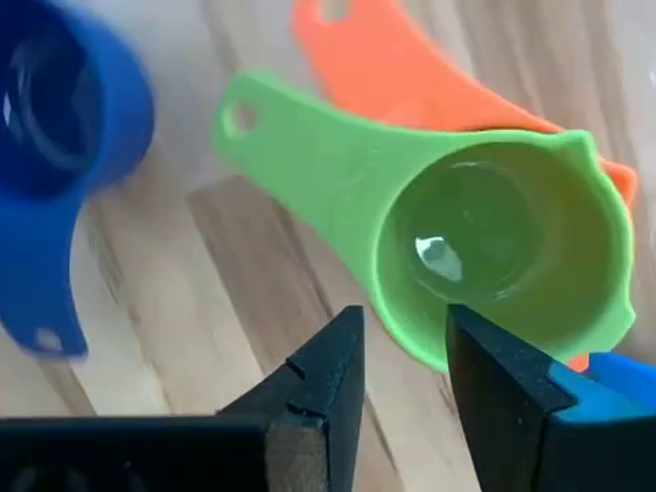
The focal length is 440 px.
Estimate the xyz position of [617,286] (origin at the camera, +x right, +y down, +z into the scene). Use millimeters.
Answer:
(88, 12, 126)

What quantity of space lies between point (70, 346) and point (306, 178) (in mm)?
126

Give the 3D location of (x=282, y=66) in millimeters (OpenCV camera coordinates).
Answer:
(-18, -73, 183)

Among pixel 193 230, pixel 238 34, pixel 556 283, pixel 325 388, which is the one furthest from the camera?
pixel 193 230

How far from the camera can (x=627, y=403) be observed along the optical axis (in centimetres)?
5.8

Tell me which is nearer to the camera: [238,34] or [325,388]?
[325,388]

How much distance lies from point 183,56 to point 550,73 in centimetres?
14.9

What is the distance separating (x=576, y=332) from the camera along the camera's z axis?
133 mm

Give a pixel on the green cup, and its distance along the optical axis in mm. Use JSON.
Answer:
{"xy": [496, 253], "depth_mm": 170}

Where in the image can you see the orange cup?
[387,62]

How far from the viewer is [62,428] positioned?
0.118 feet

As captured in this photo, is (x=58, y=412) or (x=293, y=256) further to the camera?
(x=58, y=412)

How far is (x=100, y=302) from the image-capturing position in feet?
0.715

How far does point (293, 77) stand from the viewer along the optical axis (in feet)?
0.601

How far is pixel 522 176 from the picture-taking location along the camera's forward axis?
15.5 cm

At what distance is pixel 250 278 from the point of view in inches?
8.13

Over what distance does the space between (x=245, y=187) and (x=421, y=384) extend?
12.3cm

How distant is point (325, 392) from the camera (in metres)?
0.064

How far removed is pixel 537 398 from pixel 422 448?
17.8cm

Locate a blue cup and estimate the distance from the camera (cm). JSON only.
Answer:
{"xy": [45, 123], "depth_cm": 19.6}
